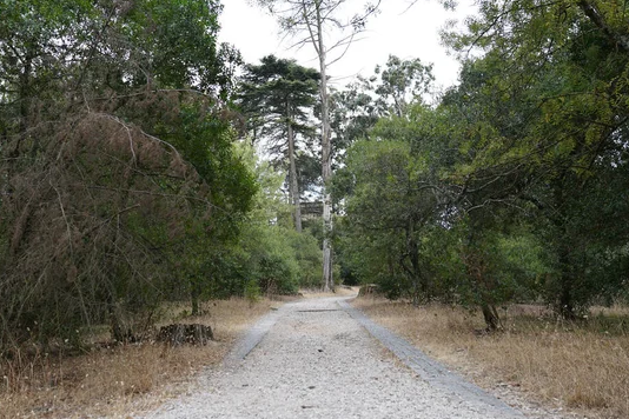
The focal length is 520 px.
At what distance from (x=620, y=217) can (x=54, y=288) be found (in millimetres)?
8847

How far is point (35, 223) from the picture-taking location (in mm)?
6352

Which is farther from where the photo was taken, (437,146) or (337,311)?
(337,311)

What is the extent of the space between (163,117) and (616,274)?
863 centimetres

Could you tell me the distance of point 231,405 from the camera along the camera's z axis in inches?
223

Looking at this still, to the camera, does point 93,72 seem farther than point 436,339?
No

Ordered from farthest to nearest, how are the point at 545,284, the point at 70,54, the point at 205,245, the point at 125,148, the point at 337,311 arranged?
the point at 337,311
the point at 545,284
the point at 205,245
the point at 70,54
the point at 125,148

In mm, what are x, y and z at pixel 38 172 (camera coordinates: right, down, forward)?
(-3406, -457, 6392)

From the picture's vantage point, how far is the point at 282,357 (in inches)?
371

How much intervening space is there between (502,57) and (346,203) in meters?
10.4

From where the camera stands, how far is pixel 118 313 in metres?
7.11

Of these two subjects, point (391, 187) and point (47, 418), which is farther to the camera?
point (391, 187)

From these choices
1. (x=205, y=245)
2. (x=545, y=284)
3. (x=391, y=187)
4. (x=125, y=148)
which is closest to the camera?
(x=125, y=148)

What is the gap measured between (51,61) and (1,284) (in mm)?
3442

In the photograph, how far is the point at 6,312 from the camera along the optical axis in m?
6.38

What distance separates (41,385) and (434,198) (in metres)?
11.5

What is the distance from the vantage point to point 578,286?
10.4 meters

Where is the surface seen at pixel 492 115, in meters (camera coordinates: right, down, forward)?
(3.40, -1.78, 10.09)

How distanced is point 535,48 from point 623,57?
4.06 ft

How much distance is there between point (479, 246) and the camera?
1014cm

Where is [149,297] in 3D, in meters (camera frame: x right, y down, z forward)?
(-2.48, 1.31, 7.77)

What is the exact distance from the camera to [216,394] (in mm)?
6350

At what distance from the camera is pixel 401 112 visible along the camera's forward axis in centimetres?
3259
